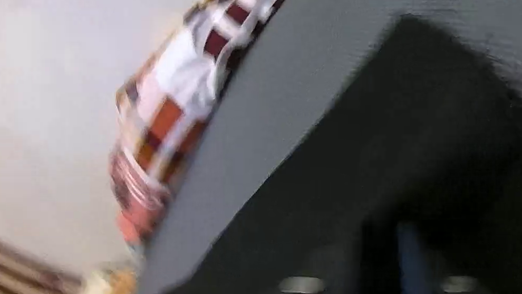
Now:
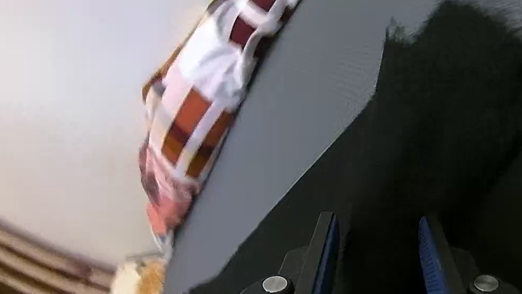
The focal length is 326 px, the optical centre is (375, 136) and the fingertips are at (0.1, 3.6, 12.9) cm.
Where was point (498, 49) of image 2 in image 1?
[449, 65]
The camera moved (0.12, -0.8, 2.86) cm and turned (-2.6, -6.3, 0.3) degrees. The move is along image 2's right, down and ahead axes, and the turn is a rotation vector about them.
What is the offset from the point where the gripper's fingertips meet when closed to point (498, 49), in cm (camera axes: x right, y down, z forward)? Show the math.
Same point in image 1: (449, 65)
Lens distortion: too large to triangulate
Depth by eye ≈ 13.7 cm
Right of the camera ≈ 5.6 cm
Down from the camera ≈ -4.0 cm
Offset = (right, down, depth) − fingertips = (5.6, -4.0, 13.7) − (0.1, 3.6, 12.9) = (5.5, -7.6, 0.8) cm
Between the fingers? no
